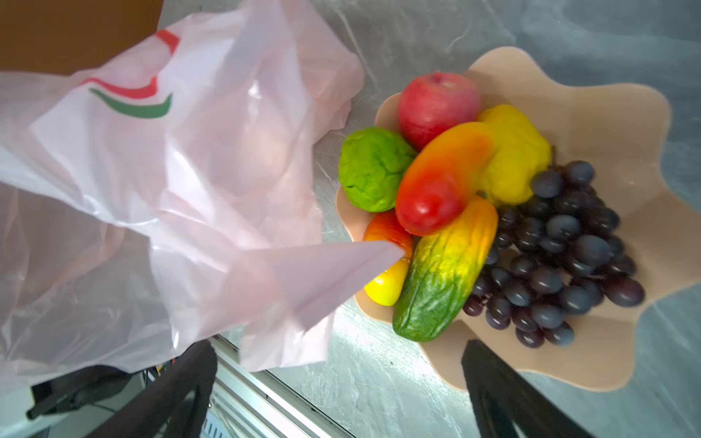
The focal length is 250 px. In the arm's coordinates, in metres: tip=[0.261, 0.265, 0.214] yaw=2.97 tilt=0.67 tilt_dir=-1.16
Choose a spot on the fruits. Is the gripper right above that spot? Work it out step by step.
Fruits: at (440, 178)
Going straight down, the gripper lands at: (397, 288)
Offset right in the image: about 0.037 m
Offset up in the image: about 0.075 m
Image right, in the arm's axes = (cos(yaw), sin(yaw)) = (cos(2.97), sin(2.97)) = (-0.985, 0.171)
Image up, in the arm's axes = (-sin(yaw), cos(yaw)) = (-0.171, -0.985)
Move = offset right * image right + offset up * image up = 0.037 * (-0.985, 0.171) + 0.075 * (-0.171, -0.985) = (-0.049, -0.068) m
New position = tip + move = (0.261, 0.265) + (-0.049, -0.068) = (0.212, 0.197) m
Length of the move = sqrt((-0.049)^2 + (-0.068)^2) = 0.084 m
Lined up (within 0.02 m)? 0.084 >= 0.02, so no
